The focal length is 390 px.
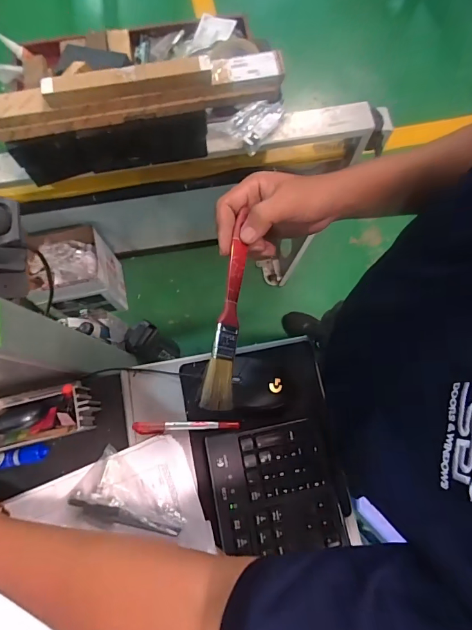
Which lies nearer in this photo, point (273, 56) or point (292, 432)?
point (292, 432)

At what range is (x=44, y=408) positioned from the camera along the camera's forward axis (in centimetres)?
47.0

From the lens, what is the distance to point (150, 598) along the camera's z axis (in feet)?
0.92

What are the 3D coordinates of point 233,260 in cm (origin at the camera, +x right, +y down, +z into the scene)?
(-0.2, -5.3, 38.4)

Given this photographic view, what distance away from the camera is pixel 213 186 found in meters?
1.15

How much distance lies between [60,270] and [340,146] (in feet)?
3.26

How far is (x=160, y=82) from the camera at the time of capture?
0.77 m

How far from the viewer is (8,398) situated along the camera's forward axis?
19.52 inches

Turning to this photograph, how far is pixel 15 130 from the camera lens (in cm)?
80.4

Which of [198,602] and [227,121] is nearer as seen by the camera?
[198,602]

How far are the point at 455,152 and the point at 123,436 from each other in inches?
20.26

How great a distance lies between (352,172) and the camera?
425 millimetres

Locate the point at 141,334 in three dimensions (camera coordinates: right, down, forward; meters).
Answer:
(-0.176, 0.037, 0.732)

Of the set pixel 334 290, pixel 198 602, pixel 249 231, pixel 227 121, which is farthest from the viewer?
pixel 334 290

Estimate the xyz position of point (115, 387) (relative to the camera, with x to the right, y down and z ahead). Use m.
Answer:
(-0.157, 0.094, 0.510)

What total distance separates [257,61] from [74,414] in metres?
0.77

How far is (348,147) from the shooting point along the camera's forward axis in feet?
3.70

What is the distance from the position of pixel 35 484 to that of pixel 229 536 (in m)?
0.24

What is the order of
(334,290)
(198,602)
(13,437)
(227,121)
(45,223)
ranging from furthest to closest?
(334,290)
(45,223)
(227,121)
(13,437)
(198,602)

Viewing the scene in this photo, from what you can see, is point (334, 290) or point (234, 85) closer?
point (234, 85)

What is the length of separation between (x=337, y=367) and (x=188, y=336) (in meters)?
1.07

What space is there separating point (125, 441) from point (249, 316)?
123.2 centimetres

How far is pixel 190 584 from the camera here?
285mm
